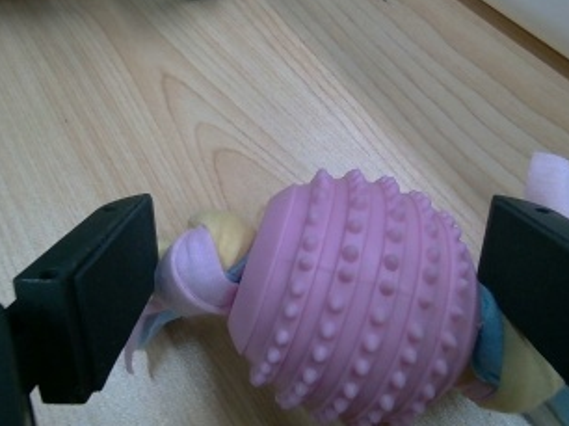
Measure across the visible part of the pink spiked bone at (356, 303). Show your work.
True size ≈ 4.6 cm
Opposite edges: (260, 224), (452, 383)
Size in the image = sqrt((452 - 260)^2 + (383 - 224)^2) = 249 px
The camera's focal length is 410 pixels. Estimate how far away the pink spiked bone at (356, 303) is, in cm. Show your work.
Distance from the camera = focal length * true size / size in the image = 410 * 4.6 / 249 = 7.6 cm
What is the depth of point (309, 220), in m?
0.077
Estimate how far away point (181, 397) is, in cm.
11.4
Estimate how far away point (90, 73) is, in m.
0.172
